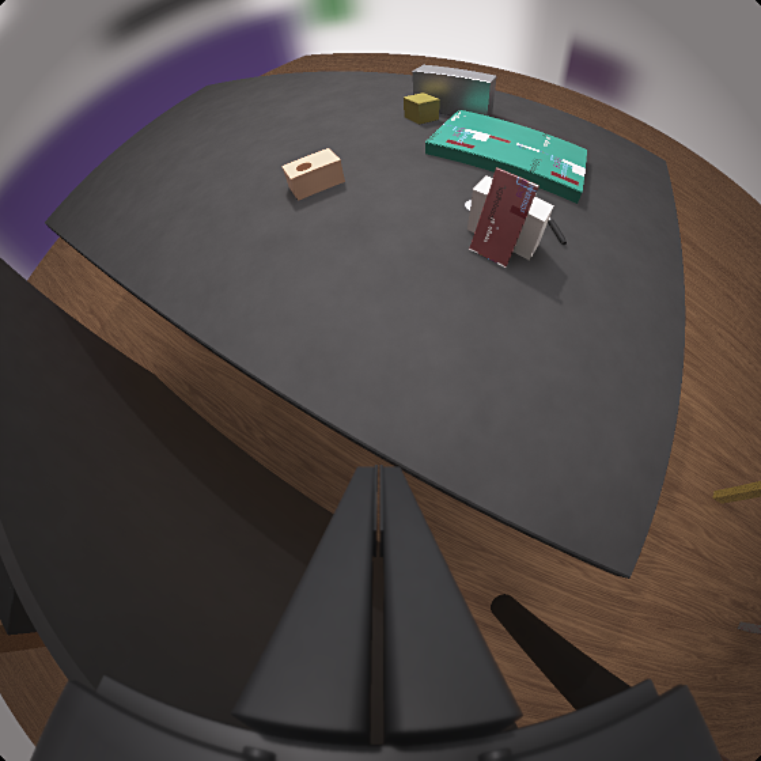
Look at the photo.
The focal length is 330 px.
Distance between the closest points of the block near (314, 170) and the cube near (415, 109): 196 millimetres
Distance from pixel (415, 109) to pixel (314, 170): 251 millimetres
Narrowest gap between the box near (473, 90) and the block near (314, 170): 257 millimetres
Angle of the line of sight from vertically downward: 22 deg
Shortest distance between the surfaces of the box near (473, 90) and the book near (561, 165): 12 millimetres
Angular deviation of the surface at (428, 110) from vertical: 0 deg
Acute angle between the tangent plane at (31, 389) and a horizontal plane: 90 deg
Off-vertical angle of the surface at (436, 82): 0 deg
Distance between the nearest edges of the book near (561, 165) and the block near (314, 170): 133 millimetres
